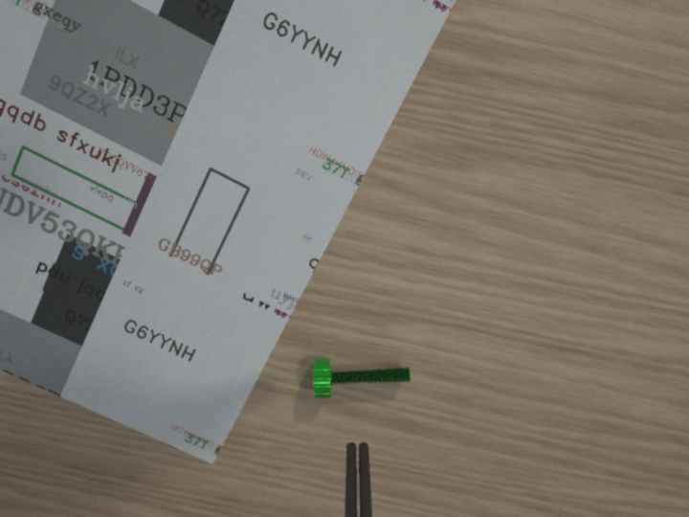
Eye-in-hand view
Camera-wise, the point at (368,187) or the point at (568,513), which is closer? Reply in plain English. The point at (368,187).
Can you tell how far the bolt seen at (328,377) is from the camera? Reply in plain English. Roughly 0.232 metres from the viewpoint.
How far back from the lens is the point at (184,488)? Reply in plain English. 0.264 metres or so.
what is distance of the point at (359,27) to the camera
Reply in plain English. Estimated at 0.217 metres.
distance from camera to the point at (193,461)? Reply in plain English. Depth: 0.260 metres.
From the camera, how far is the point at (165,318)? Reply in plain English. Around 0.243 metres.
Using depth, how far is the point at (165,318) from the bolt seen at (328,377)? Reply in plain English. Around 0.088 metres.
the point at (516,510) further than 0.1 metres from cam Yes.
